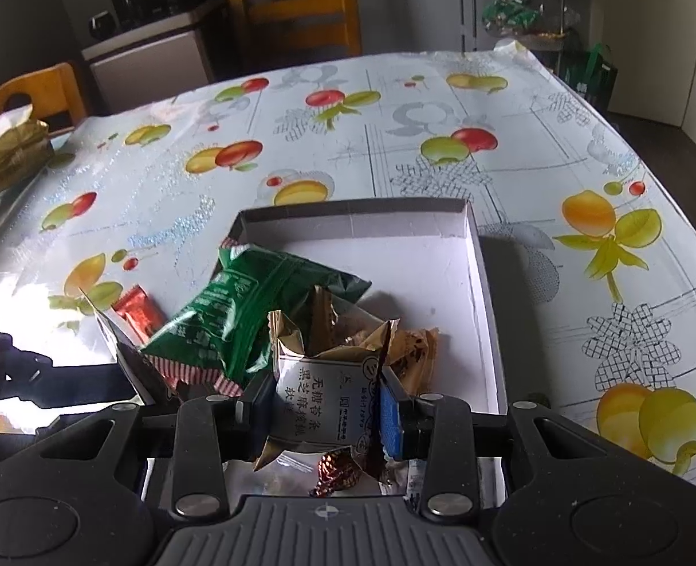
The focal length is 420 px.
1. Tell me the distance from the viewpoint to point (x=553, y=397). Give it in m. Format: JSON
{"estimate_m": 0.247}
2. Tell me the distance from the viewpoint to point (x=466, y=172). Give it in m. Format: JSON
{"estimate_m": 0.409}
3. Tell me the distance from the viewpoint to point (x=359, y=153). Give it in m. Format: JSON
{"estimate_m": 0.456}
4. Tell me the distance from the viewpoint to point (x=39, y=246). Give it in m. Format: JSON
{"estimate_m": 0.441}
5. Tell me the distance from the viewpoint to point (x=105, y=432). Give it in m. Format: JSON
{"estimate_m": 0.075}
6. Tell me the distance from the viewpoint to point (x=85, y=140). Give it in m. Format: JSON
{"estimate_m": 0.632}
